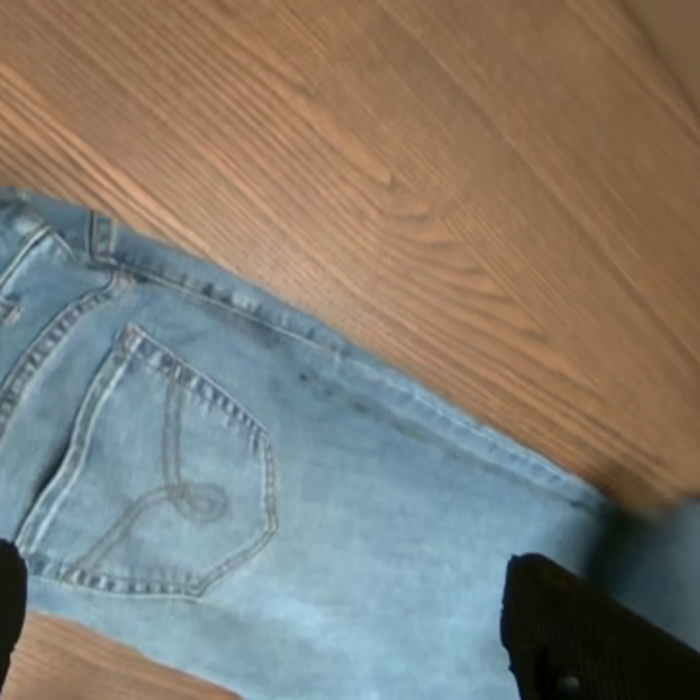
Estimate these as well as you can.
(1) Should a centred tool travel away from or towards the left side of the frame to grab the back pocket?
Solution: towards
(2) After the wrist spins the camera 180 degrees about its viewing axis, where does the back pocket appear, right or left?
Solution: right
